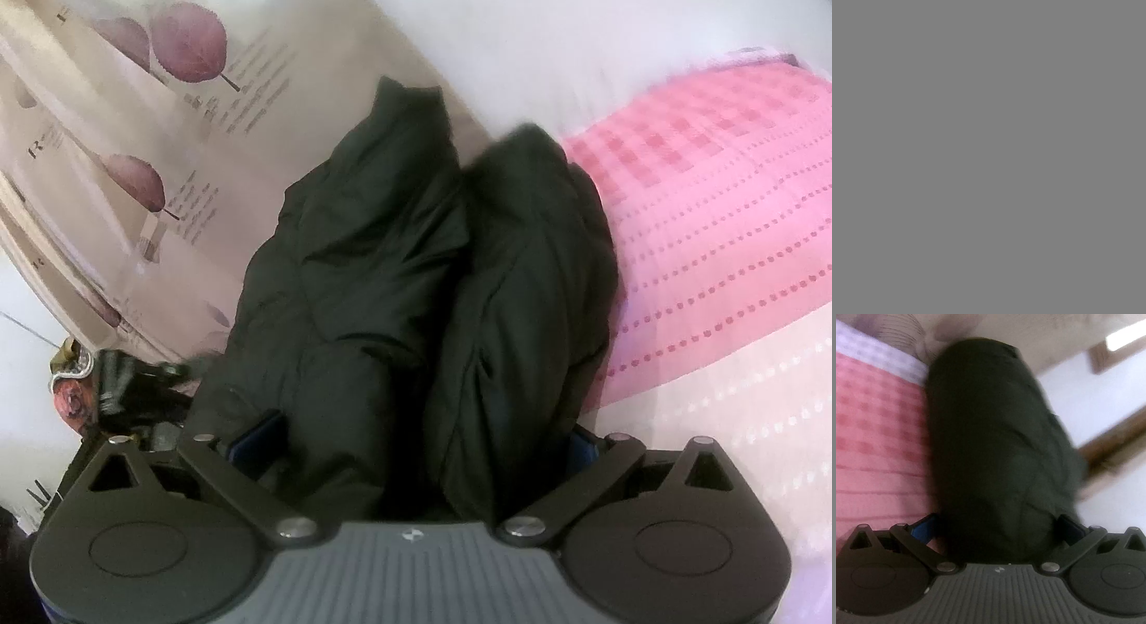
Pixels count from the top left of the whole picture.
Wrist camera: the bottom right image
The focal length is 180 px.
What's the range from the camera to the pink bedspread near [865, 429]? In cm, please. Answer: 10.9 cm
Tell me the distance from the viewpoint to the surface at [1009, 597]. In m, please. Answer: 0.044 m
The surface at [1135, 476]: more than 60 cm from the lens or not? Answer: Yes
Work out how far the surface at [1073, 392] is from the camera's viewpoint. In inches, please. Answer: 18.8 in
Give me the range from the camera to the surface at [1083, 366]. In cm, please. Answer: 38.9 cm
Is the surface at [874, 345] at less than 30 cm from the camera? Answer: Yes
